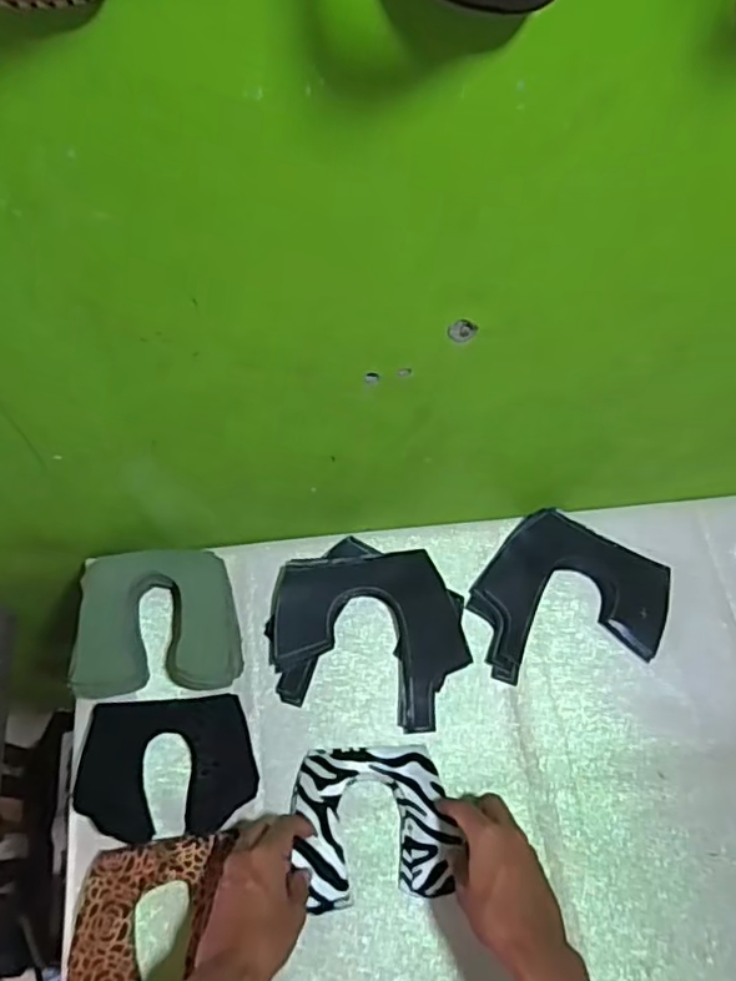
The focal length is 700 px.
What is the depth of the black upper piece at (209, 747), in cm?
66.3
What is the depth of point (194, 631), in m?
0.657
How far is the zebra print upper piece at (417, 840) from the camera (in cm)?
64.5
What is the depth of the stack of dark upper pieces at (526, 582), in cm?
75.1
